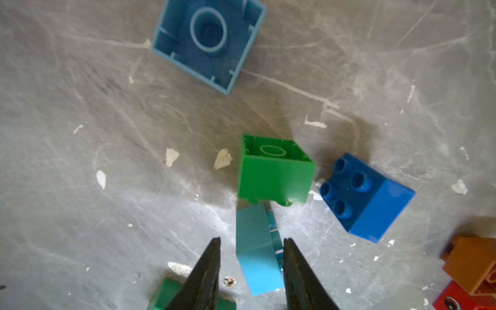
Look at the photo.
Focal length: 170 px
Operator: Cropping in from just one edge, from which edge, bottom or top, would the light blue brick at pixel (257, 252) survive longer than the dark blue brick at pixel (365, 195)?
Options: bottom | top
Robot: top
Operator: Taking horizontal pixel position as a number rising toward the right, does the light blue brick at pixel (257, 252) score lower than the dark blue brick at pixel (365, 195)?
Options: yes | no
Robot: yes
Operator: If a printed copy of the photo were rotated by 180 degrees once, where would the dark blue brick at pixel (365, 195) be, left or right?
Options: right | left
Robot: left
